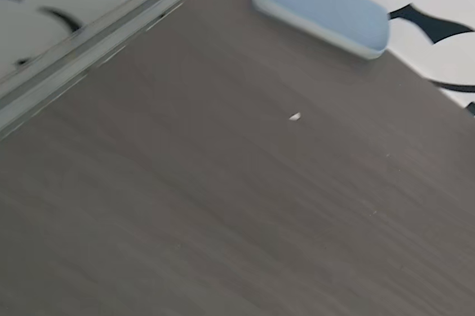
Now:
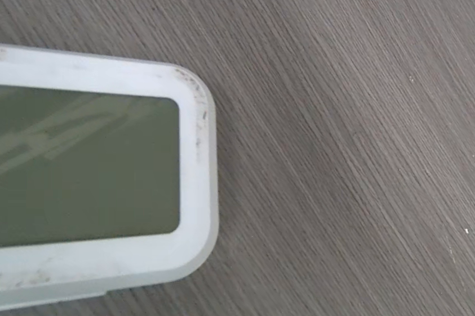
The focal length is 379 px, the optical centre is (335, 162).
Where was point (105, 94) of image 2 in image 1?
out of view
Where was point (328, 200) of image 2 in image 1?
out of view
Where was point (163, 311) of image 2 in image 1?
out of view
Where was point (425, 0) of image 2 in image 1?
[179, 157]
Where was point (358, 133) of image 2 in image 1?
out of view
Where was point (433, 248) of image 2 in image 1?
out of view
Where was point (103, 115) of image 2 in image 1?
out of view
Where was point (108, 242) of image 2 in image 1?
out of view
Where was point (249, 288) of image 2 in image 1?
out of view
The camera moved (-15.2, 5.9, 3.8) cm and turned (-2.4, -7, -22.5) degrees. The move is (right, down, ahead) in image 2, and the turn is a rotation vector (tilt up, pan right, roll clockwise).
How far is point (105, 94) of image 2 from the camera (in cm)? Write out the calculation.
Match in image 1: out of view, so can't triangulate
Estimated depth ≈ 12.8 cm
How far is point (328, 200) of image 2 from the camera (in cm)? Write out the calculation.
Match in image 1: out of view, so can't triangulate
Estimated depth ≈ 21.2 cm
